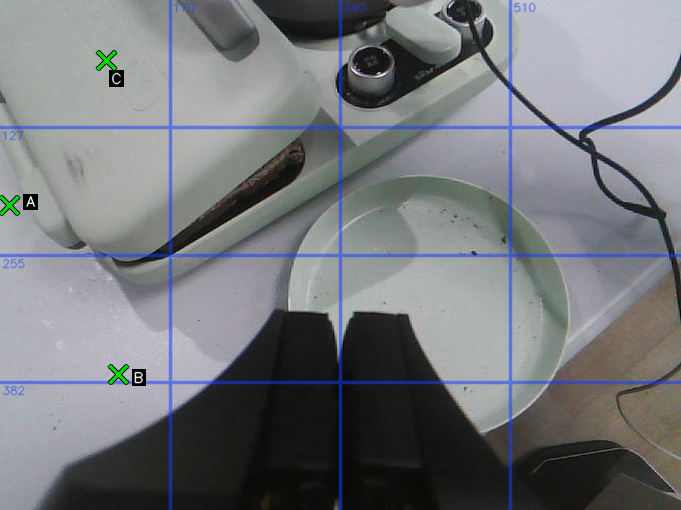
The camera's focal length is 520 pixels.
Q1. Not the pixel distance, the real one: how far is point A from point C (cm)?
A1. Roughly 17.7 centimeters

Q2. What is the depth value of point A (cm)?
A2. Roughly 42.0 centimeters

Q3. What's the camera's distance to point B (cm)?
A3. Roughly 35.6 centimeters

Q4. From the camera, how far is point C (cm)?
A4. Roughly 32.2 centimeters

